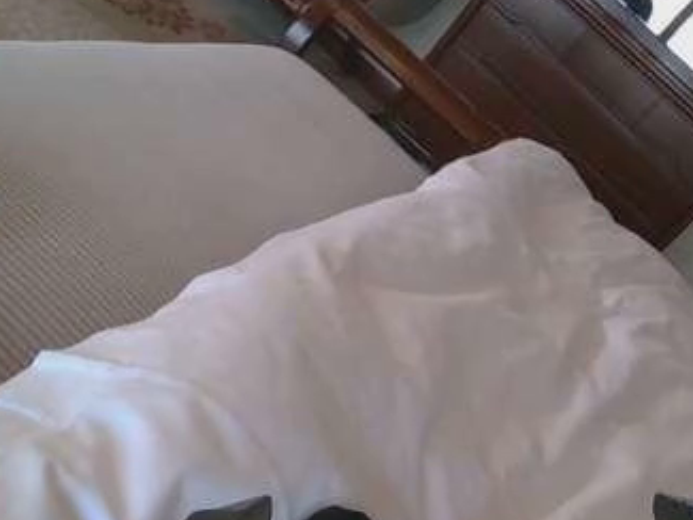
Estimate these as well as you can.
[INFO] distance camera to the point at (659, 84): 2.94 m
[INFO] the point at (540, 30) z distance from camera: 3.04 m
[INFO] distance camera to the point at (502, 486): 0.58 m
